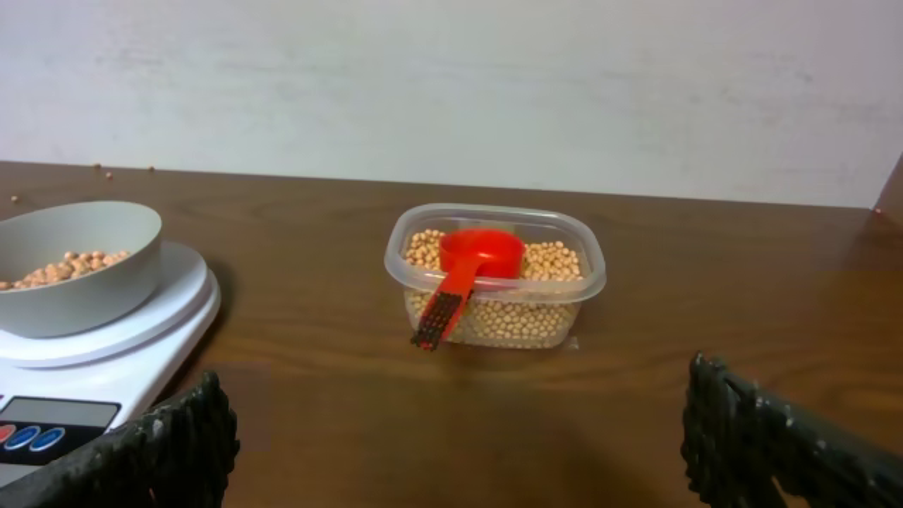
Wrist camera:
> Could you estimate how far the tub at (593, 277) is from the fingertips of the gripper?
A. 23.7 cm
B. 49.8 cm
C. 104.5 cm
A. 23.7 cm
